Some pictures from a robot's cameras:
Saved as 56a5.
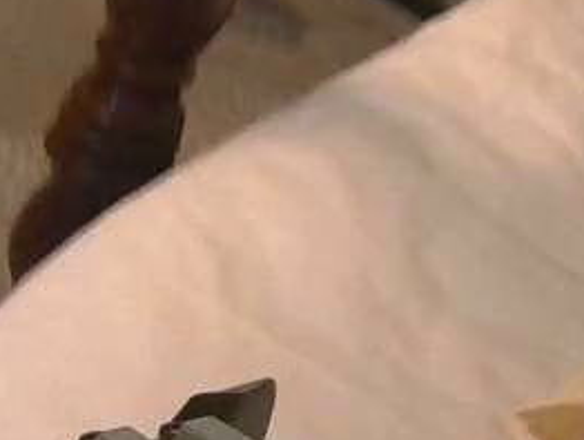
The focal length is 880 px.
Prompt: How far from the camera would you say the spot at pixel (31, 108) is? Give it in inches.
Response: 62.1

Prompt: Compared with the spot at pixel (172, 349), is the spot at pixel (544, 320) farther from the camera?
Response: Yes

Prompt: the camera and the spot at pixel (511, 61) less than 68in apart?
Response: Yes

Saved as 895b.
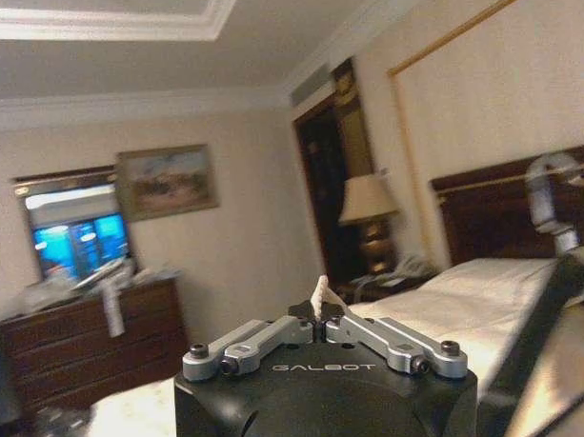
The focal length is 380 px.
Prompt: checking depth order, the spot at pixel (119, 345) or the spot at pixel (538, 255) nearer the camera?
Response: spot at pixel (538, 255)

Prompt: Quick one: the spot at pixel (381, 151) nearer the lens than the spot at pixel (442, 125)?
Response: No

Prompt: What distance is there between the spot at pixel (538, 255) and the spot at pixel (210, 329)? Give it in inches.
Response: 108.8

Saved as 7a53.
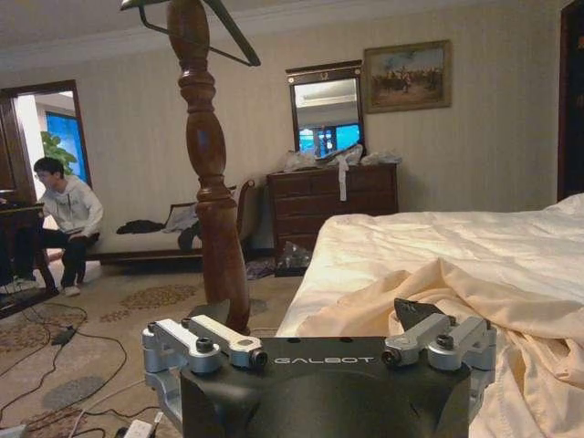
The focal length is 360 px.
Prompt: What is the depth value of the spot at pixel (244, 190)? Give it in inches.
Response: 122.5

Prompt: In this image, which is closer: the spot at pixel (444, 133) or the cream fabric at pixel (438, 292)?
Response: cream fabric at pixel (438, 292)

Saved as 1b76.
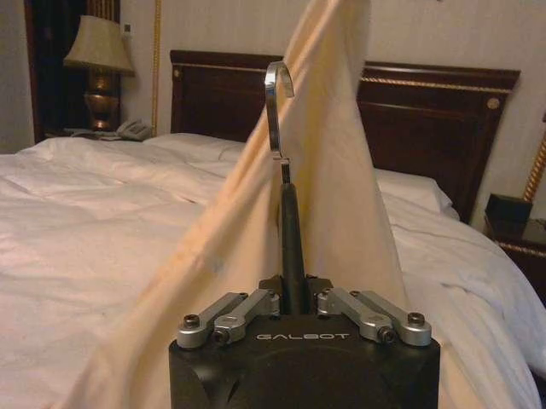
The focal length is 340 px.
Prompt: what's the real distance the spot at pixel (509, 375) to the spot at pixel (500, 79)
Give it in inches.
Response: 57.2

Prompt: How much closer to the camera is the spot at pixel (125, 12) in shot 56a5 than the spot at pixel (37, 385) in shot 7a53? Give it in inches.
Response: 40.0

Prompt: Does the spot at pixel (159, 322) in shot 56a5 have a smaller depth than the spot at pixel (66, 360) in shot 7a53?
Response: Yes

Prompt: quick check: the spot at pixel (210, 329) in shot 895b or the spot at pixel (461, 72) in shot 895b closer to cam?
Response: spot at pixel (461, 72) in shot 895b

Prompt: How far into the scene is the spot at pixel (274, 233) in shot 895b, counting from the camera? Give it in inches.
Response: 154.1

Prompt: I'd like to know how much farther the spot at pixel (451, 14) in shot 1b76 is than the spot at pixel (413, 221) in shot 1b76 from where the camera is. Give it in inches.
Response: 24.1

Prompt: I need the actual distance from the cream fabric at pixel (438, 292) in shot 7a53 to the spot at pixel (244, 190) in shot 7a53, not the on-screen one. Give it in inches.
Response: 107.8

